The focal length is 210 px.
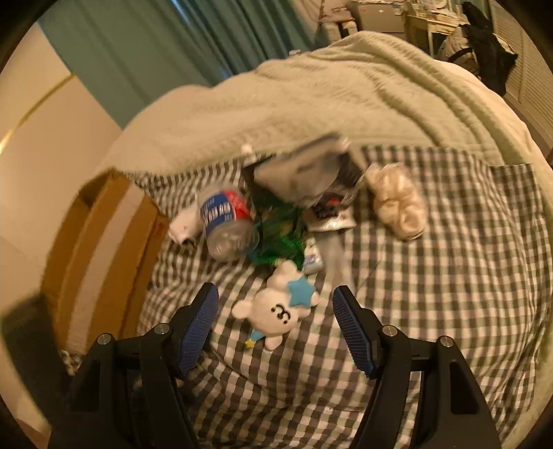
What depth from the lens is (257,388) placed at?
181mm

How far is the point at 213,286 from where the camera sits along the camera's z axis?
0.11 meters

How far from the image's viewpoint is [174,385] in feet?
0.16

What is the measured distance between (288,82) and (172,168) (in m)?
0.35

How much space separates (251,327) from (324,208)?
0.15 meters

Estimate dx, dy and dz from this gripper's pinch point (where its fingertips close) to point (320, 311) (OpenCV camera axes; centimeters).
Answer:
(4.1, 3.9, 5.9)

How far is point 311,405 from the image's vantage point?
16.4 centimetres

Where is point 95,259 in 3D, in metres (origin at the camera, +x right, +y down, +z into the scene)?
(-0.237, 0.037, 0.203)

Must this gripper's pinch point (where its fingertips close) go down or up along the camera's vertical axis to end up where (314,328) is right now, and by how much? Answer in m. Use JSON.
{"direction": "down", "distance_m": 0.051}

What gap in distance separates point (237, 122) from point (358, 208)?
11.11 inches

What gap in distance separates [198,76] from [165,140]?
132.7 centimetres

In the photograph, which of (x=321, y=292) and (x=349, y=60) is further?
(x=349, y=60)

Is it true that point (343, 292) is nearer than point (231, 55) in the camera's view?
Yes

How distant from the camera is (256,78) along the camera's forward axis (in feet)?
1.72

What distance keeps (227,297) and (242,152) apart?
217 mm

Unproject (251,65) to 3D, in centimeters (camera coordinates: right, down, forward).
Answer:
(-26.4, -178.5, 177.0)

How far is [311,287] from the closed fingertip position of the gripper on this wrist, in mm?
61

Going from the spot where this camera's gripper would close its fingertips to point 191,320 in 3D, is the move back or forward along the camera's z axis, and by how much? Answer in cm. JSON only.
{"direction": "back", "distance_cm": 4.6}

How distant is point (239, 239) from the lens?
236 millimetres

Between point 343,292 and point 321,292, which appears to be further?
point 321,292

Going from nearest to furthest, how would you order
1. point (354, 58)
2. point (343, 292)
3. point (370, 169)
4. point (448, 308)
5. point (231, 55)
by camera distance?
point (343, 292)
point (448, 308)
point (370, 169)
point (354, 58)
point (231, 55)

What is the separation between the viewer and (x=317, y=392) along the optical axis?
0.504 ft

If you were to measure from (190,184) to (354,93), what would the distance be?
359 millimetres

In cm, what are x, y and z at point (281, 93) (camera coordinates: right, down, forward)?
(1.2, -32.2, 42.2)

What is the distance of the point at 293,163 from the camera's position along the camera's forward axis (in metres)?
0.16

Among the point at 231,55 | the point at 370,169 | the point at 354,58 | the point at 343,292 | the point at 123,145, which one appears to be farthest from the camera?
the point at 231,55

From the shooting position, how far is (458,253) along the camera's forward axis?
16.7 centimetres
